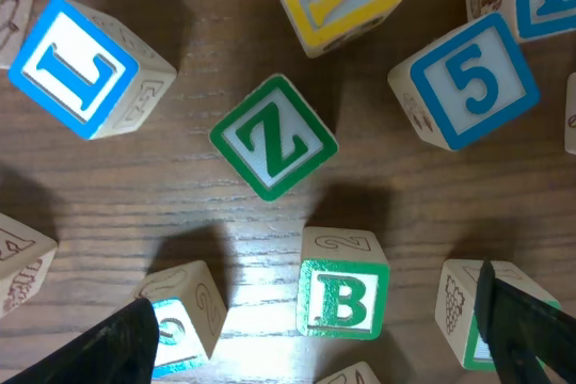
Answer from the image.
Would cropping away the right half of the photo leave the pale block at (462,84) in it?
No.

Would pushing the pale block at (462,84) to the left, as seen from the camera, move it toward the blue-edged cube at (88,69)?
Yes.

Would it be wrong to say the blue-edged cube at (88,69) is in the right half of the picture?
Yes.

